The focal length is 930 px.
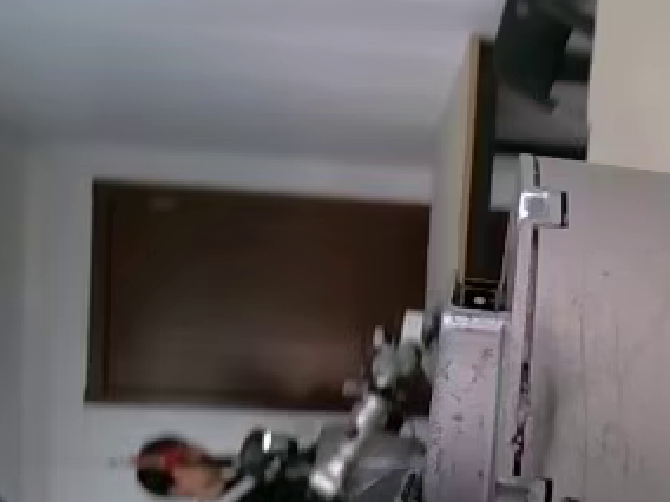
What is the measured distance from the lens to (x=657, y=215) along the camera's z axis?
0.10 m

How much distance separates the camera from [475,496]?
9.0 centimetres

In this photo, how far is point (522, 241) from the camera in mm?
96

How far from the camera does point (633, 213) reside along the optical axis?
0.10m

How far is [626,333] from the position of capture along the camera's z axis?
87mm

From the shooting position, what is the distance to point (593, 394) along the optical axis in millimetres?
85

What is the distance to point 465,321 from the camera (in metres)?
0.10

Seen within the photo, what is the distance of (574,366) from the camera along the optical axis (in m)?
0.09

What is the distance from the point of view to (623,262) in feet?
0.30

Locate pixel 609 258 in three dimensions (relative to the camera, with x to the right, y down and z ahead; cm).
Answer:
(2.8, 0.1, 9.3)
